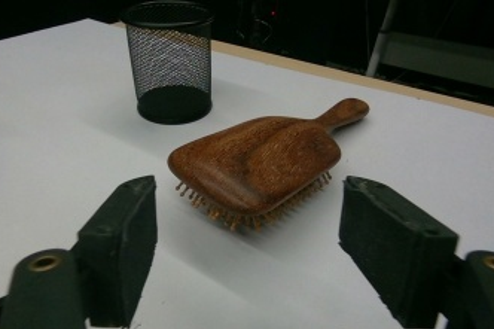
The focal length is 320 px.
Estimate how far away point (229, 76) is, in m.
0.430
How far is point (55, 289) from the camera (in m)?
0.056
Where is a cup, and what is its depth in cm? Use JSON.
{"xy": [167, 26], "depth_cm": 27.0}
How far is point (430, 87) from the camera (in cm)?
152.2
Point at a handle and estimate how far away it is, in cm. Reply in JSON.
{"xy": [350, 110], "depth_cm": 31.5}
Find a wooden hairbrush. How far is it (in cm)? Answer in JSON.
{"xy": [250, 168], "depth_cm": 20.3}
